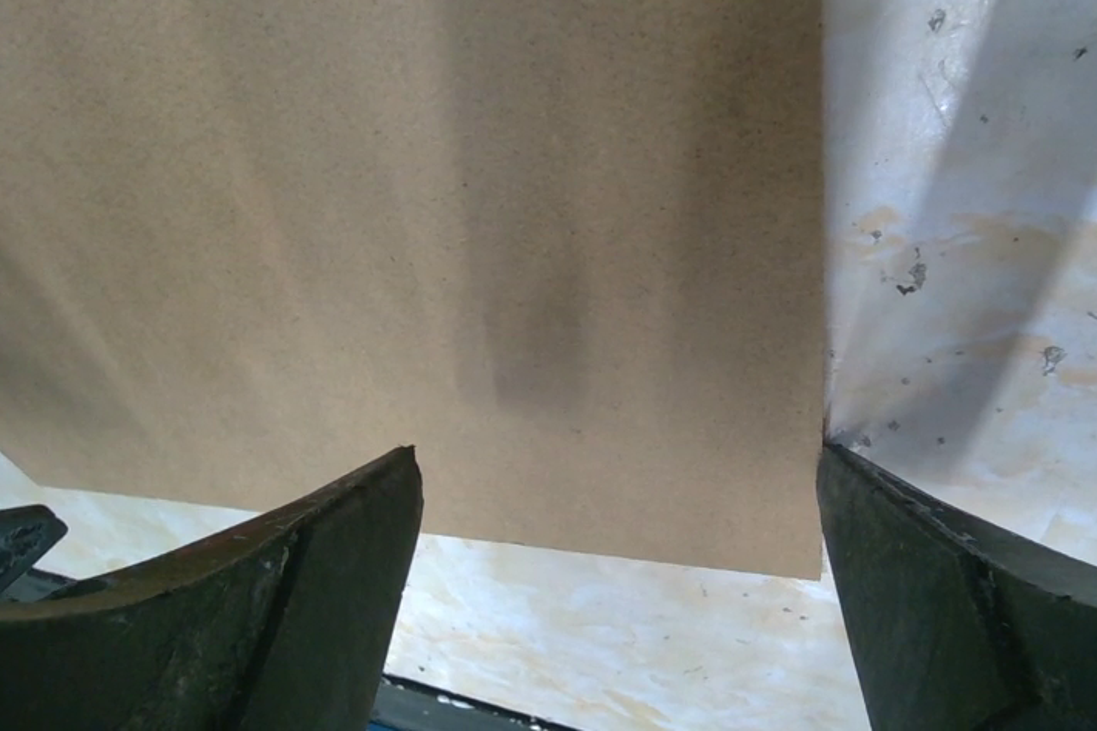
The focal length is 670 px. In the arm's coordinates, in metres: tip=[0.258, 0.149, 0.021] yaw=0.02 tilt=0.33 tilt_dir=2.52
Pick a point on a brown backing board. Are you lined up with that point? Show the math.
Brown backing board: pixel (383, 221)
Going straight down, the gripper lands at: (630, 426)
Gap right in the picture ≈ -0.051 m
Gap up in the picture ≈ 0.047 m
Picture right, in the arm's axes = (cos(yaw), sin(yaw)) = (cos(0.02), sin(0.02)) = (1.000, 0.020)
Picture up, in the arm's axes = (-sin(yaw), cos(yaw)) = (-0.020, 1.000)
Move = gap right × picture right + gap up × picture up = -0.051 × (1.000, 0.020) + 0.047 × (-0.020, 1.000) = (-0.052, 0.046) m
Goal = tip + move = (0.258, 0.149) + (-0.052, 0.046) = (0.206, 0.195) m
Length of the move = √((-0.052)² + 0.046²) = 0.069 m
Lined up (within 0.02 m)? 0.069 ≥ 0.02, so no
